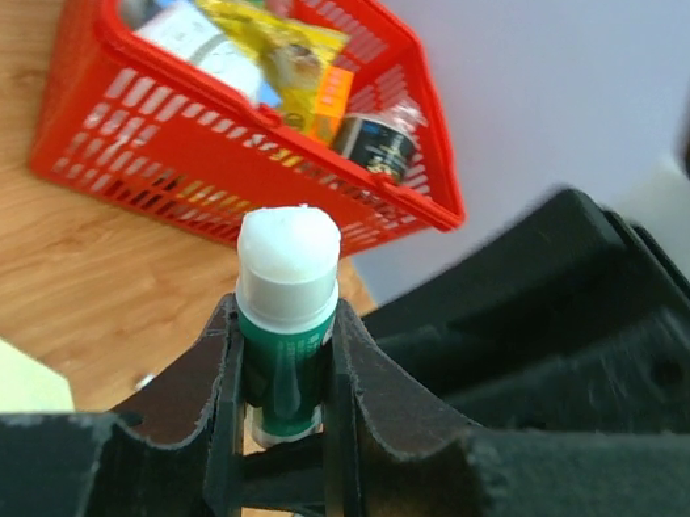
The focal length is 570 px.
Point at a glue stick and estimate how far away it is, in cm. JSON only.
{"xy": [289, 240], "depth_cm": 9.6}
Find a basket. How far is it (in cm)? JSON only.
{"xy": [158, 142], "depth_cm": 51.1}
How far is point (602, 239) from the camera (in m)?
0.14
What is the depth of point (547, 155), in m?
0.74
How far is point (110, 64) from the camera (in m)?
0.42
